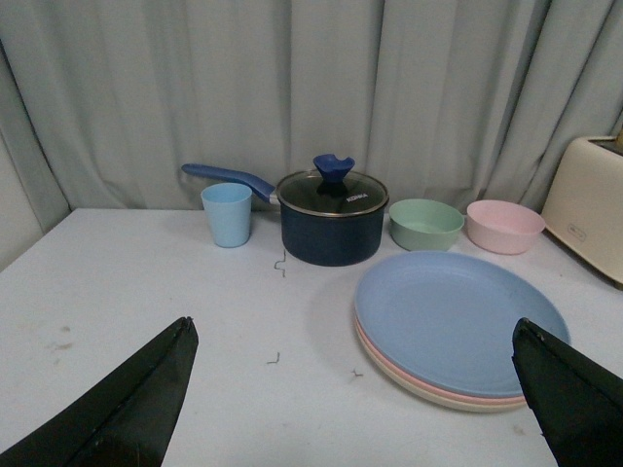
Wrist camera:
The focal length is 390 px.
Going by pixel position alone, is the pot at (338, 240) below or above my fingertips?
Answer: above
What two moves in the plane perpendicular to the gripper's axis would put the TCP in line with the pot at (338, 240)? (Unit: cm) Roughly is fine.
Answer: right 3 cm / down 20 cm
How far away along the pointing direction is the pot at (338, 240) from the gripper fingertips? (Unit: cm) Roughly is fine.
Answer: roughly 39 cm
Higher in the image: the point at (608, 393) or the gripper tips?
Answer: the gripper tips
